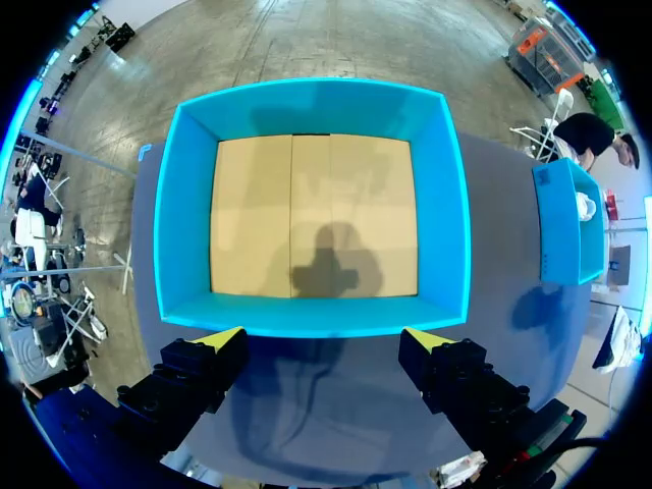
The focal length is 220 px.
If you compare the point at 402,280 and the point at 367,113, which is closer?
the point at 367,113

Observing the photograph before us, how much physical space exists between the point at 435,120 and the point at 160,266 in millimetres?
407

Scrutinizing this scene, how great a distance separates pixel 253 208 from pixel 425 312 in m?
0.301

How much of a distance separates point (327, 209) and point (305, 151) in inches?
4.29

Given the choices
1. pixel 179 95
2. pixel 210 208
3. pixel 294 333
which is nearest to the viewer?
pixel 294 333

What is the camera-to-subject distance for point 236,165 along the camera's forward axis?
33.7 centimetres

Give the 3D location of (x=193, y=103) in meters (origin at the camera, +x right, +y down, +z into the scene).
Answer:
(-0.182, -0.202, 0.206)

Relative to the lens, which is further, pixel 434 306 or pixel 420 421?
pixel 420 421

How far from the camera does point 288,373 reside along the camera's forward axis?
0.344 m

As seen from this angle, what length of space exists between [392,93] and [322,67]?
1.407m

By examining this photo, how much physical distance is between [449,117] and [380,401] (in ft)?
1.640

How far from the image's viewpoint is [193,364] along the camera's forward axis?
0.190 ft

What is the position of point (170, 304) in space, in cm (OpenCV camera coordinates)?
(-19.8, 7.0, 22.0)

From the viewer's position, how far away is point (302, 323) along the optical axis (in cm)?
22.5

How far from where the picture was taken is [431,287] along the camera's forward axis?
291 millimetres

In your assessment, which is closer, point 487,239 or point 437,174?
point 437,174

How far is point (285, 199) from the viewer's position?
0.338m

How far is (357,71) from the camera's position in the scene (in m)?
1.116

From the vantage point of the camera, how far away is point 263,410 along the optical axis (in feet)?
1.127

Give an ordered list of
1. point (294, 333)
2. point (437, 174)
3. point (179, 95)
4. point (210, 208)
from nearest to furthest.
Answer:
point (294, 333), point (437, 174), point (210, 208), point (179, 95)

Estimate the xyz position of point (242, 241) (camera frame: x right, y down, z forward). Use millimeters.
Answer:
(-134, -12, 338)

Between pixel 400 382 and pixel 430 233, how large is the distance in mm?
288

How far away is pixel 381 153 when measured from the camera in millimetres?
338
